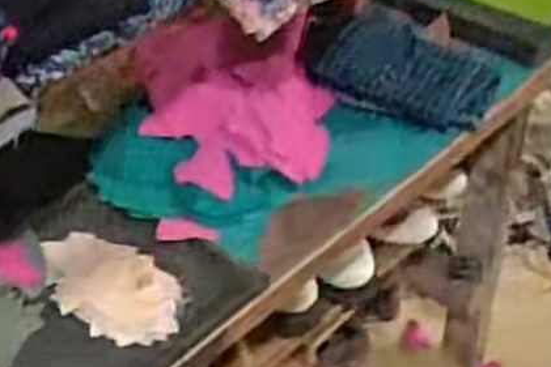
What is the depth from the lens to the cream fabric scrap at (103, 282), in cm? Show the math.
Opposite edges: (43, 254), (182, 298)
Actual span parallel to the image plane ≈ 13.9 cm
Span in pixels = √((182 - 43)² + (298 - 254)²) = 146 px
Focal length ≈ 970 px
Distance = focal length × actual span / span in pixels = 970 × 13.9 / 146 = 92.3 cm
